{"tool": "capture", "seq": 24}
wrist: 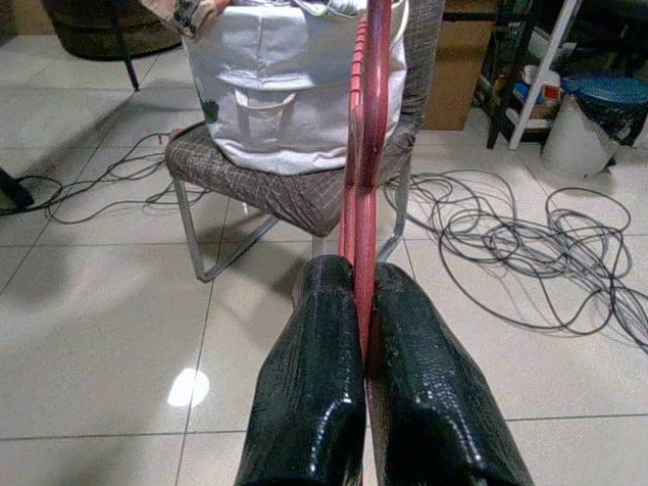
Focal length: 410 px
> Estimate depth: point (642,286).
103.4 centimeters.
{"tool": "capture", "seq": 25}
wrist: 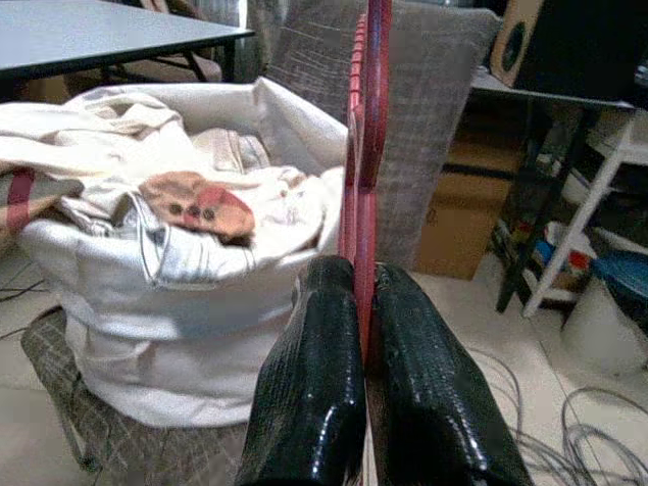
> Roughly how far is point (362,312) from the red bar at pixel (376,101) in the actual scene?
4.0 centimeters.
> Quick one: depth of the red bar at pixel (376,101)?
7.6 centimeters.
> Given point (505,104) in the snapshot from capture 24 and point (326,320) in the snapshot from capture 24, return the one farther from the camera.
Point (505,104) in the snapshot from capture 24.
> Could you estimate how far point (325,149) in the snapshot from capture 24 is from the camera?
69.7 centimeters.
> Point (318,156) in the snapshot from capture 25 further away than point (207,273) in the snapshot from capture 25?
Yes.
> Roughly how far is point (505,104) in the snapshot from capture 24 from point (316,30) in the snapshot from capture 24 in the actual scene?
109.9 centimeters.
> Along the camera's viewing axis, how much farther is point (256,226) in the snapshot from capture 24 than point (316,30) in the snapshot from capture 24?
61.9 centimeters.
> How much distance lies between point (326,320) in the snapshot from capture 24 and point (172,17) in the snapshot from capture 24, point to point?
62.6 centimeters.
